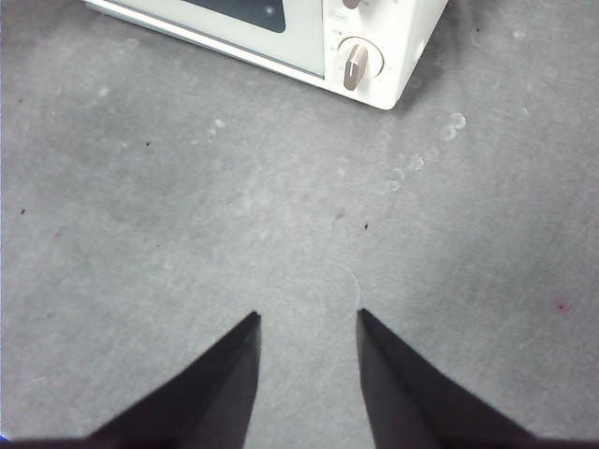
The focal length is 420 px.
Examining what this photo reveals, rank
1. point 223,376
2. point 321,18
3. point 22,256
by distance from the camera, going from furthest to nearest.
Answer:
point 22,256 → point 321,18 → point 223,376

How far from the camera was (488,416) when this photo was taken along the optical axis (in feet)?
0.232

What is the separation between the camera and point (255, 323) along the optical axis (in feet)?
0.376

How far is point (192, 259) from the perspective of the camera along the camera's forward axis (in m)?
0.350

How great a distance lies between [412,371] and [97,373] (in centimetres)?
30.7

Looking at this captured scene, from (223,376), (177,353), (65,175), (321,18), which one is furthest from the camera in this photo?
(65,175)

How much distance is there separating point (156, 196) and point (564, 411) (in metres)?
0.358

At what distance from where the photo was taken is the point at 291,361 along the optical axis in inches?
12.48

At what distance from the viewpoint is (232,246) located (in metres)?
0.353

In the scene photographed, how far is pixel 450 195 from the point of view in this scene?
360 mm

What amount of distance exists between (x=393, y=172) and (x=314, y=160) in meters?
0.071

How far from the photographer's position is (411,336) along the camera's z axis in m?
0.320

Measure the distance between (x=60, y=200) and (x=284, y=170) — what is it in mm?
201

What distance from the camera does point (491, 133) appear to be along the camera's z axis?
38.0 centimetres

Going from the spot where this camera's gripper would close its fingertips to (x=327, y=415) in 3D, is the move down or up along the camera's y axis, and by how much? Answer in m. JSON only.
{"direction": "down", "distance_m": 0.108}

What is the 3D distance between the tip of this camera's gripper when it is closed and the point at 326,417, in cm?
21.0

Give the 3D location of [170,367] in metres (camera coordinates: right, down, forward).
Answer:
(-0.103, 0.109, 0.319)

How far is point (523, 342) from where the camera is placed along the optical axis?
0.314 meters

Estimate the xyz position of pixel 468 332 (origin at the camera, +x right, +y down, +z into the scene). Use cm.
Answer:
(12.1, 8.2, 31.9)

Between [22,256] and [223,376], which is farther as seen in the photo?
[22,256]

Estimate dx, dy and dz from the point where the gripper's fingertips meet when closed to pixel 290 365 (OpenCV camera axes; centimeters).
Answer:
(-1.3, 7.7, 19.3)

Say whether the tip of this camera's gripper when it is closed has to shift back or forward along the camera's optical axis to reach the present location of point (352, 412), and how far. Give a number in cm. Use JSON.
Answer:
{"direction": "forward", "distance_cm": 17.9}

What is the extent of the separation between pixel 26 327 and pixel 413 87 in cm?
39.3

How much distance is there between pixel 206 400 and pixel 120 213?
328 millimetres

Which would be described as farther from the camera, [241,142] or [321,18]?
[241,142]

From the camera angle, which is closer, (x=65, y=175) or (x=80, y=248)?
(x=80, y=248)

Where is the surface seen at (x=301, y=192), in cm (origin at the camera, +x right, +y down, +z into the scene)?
(-0.5, -2.7, 36.9)
